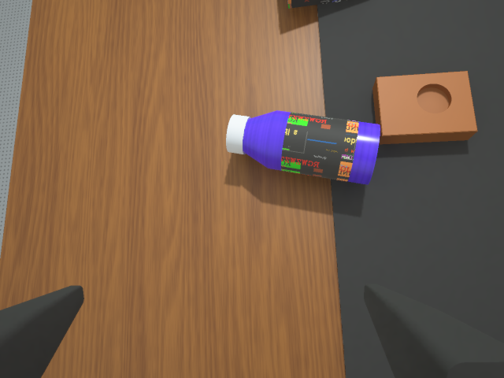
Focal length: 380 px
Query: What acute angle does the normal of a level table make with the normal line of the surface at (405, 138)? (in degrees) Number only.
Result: 89
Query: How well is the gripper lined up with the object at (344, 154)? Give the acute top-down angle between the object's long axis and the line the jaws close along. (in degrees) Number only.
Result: 12
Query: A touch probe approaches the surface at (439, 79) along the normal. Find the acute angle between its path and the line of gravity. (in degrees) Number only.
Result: 0
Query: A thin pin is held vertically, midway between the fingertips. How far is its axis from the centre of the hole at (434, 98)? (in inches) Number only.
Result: 8
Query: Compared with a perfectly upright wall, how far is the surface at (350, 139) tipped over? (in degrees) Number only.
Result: 90
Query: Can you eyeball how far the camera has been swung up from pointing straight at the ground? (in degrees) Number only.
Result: 16
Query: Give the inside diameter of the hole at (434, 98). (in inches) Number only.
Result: 1
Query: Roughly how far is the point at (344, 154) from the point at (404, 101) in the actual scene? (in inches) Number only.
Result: 3
